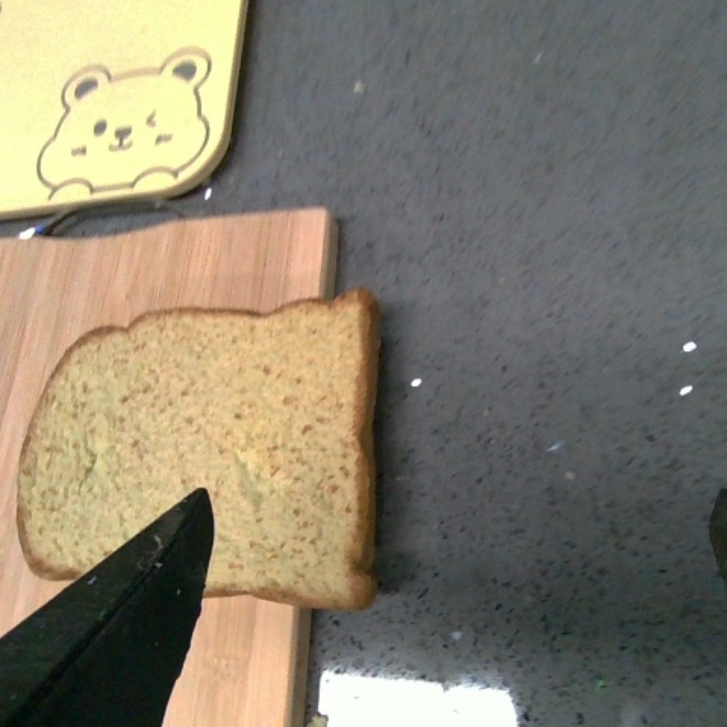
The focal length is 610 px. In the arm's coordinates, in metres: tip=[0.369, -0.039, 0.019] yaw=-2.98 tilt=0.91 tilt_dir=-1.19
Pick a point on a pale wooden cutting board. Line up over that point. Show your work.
Pale wooden cutting board: at (2, 303)
Where the gripper would land: (515, 555)
Gap right in the image ≈ -0.238 m
Gap up in the image ≈ 0.116 m
Image right, in the arm's axes = (cos(yaw), sin(yaw)) = (cos(-2.98), sin(-2.98)) = (-0.987, -0.161)
Image up, in the arm's axes = (-sin(yaw), cos(yaw)) = (0.161, -0.987)
Move = gap right · image right + gap up · image up = -0.238 · (-0.987, -0.161) + 0.116 · (0.161, -0.987) = (0.254, -0.076) m
Target = tip + move = (0.369, -0.039) + (0.254, -0.076) = (0.623, -0.115) m
Distance to move = √(0.254² + (-0.076)²) = 0.265 m
Lined up before moving (within 0.02 m)? 0.265 ≥ 0.02, so no
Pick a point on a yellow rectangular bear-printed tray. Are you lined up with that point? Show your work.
Yellow rectangular bear-printed tray: at (56, 105)
Where the gripper would land: (515, 555)
Gap right in the image ≈ -0.249 m
Gap up in the image ≈ 0.249 m
Image right, in the arm's axes = (cos(yaw), sin(yaw)) = (cos(-2.98), sin(-2.98)) = (-0.987, -0.161)
Image up, in the arm's axes = (-sin(yaw), cos(yaw)) = (0.161, -0.987)
Move = gap right · image right + gap up · image up = -0.249 · (-0.987, -0.161) + 0.249 · (0.161, -0.987) = (0.286, -0.206) m
Target = tip + move = (0.369, -0.039) + (0.286, -0.206) = (0.655, -0.245) m
Distance to move = √(0.286² + (-0.206)²) = 0.352 m
Lined up (within 0.02 m)? 0.352 ≥ 0.02, so no
